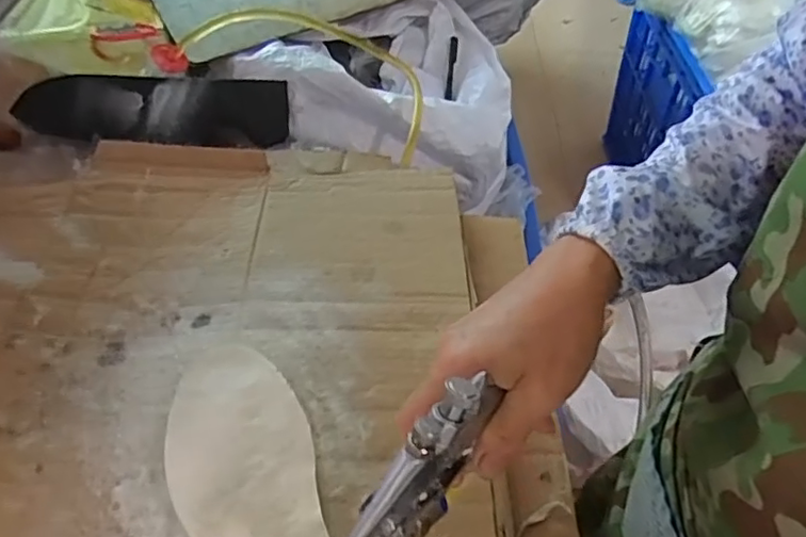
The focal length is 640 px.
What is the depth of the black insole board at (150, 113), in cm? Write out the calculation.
Edges: (12, 106), (290, 114)
Real size ≈ 33.3 cm
Size in the image = sqrt((290 - 12)^2 + (114 - 106)^2) = 278 px
Depth = focal length * real size / size in the image = 640 * 33.3 / 278 = 76.7 cm
